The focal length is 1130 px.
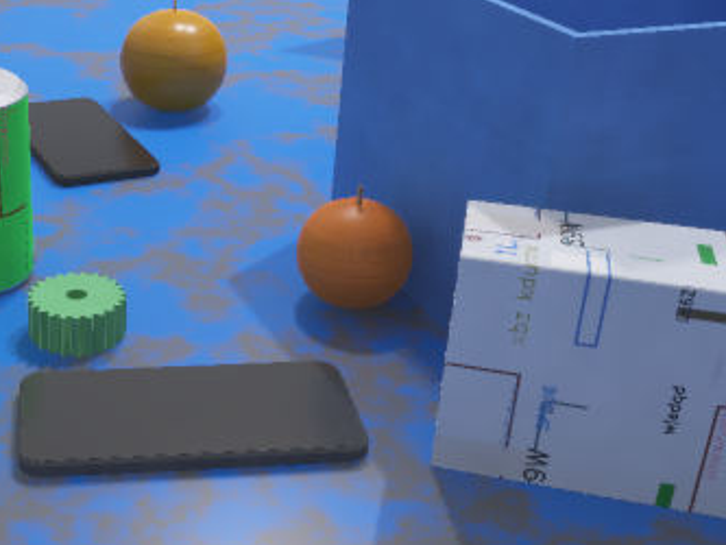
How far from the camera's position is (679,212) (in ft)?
1.791

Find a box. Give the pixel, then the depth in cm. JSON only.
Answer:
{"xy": [674, 365], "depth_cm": 45.3}

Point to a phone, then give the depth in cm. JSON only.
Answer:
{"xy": [83, 144], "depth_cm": 76.7}

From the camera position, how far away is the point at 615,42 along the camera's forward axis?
1.591ft

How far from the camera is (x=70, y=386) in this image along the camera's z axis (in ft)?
1.633

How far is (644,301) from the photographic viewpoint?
44.4cm

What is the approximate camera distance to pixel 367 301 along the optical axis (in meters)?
0.589

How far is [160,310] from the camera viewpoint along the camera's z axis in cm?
58.5

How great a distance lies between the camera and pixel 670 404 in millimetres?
461

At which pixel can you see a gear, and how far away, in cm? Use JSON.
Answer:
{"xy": [77, 315], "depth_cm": 52.9}

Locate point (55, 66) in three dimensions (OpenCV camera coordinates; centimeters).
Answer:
(-26.6, -17.9, 95.1)

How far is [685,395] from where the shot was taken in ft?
1.504
